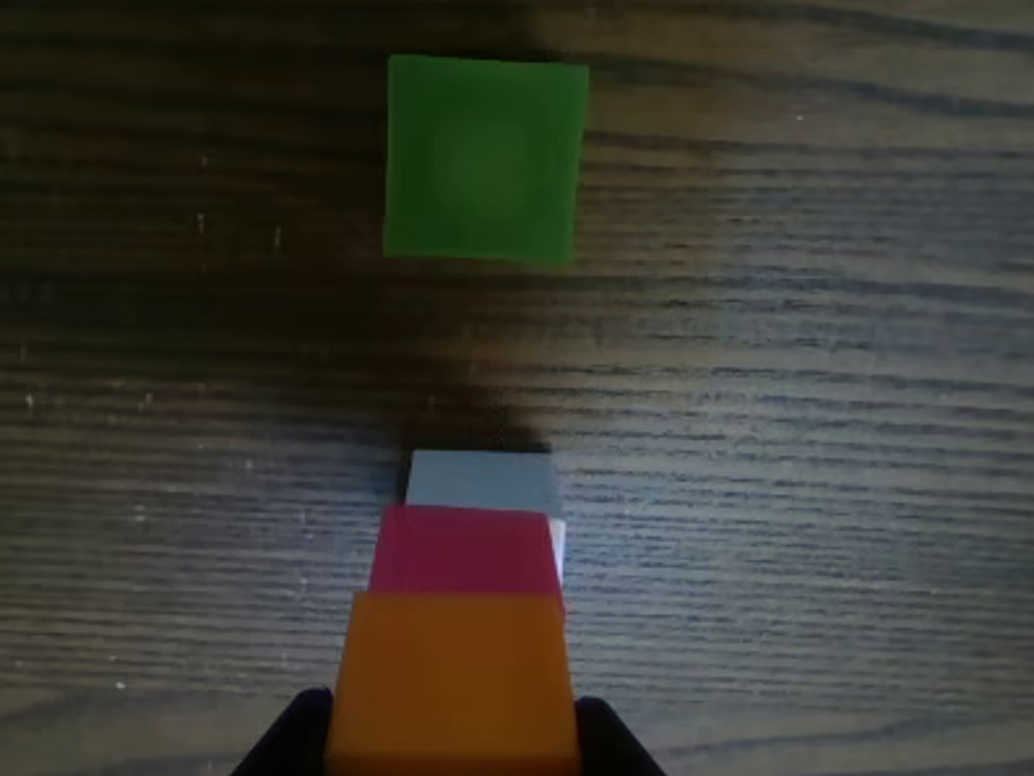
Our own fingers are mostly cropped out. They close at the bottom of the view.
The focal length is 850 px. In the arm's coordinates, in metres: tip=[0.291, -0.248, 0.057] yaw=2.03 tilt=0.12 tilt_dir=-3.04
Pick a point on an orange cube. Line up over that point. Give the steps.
Orange cube: at (454, 743)
Spot straight below the gripper: (442, 749)
Gap right in the picture ≈ 0.002 m
Gap up in the picture ≈ 0.010 m
Picture right, in the arm's axes = (cos(yaw), sin(yaw)) = (cos(2.03), sin(2.03)) = (-0.443, 0.896)
Picture up, in the arm's axes = (-sin(yaw), cos(yaw)) = (-0.896, -0.443)
Move = gap right * picture right + gap up * picture up = 0.002 * (-0.443, 0.896) + 0.010 * (-0.896, -0.443) = (-0.010, -0.003) m
New position = tip + move = (0.291, -0.248) + (-0.010, -0.003) = (0.281, -0.251) m
Distance to move = sqrt((-0.010)^2 + (-0.003)^2) = 0.010 m
Lined up to begin with (within 0.02 m)? 0.010 < 0.02, so yes
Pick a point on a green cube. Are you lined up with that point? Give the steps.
Green cube: at (485, 113)
Spot straight below the gripper: (442, 749)
Gap right in the picture ≈ 0.006 m
Gap up in the picture ≈ 0.068 m
Picture right, in the arm's axes = (cos(yaw), sin(yaw)) = (cos(2.03), sin(2.03)) = (-0.443, 0.896)
Picture up, in the arm's axes = (-sin(yaw), cos(yaw)) = (-0.896, -0.443)
Move = gap right * picture right + gap up * picture up = 0.006 * (-0.443, 0.896) + 0.068 * (-0.896, -0.443) = (-0.064, -0.025) m
New position = tip + move = (0.291, -0.248) + (-0.064, -0.025) = (0.227, -0.273) m
Distance to move = sqrt((-0.064)^2 + (-0.025)^2) = 0.069 m
Lined up (within 0.02 m)? 0.069 >= 0.02, so no
